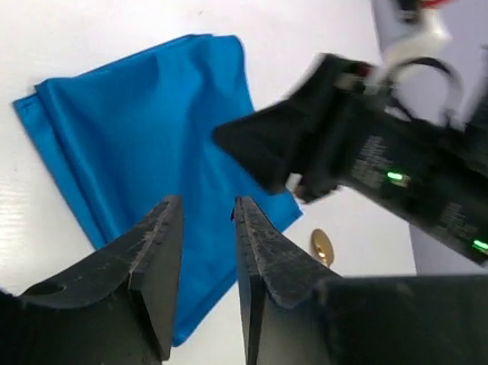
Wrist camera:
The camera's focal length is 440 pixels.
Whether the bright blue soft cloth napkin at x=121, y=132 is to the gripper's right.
no
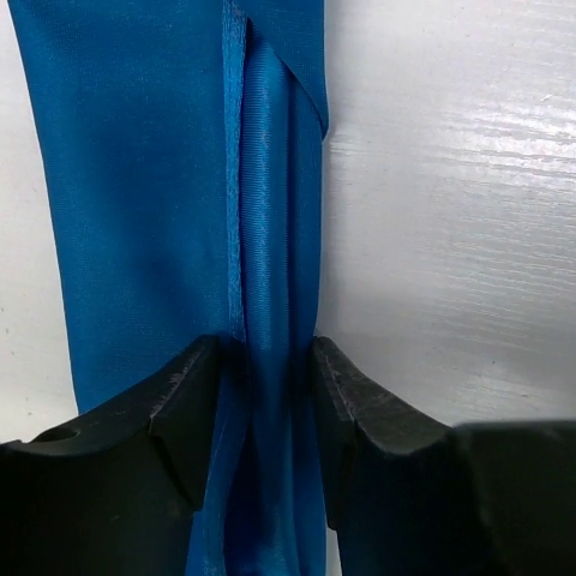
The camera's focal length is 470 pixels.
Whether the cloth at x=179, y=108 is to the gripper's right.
no
